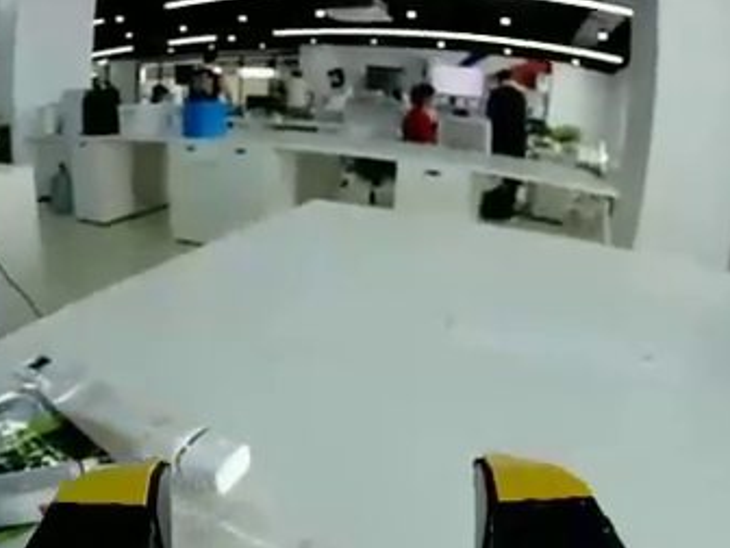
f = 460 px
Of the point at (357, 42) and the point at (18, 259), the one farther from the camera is the point at (357, 42).
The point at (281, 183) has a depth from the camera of 2.78 m.
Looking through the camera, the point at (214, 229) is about 2.90 m away.
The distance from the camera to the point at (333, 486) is 0.30 m.
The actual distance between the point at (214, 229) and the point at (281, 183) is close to 0.56 m.
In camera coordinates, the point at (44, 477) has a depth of 0.22 m.
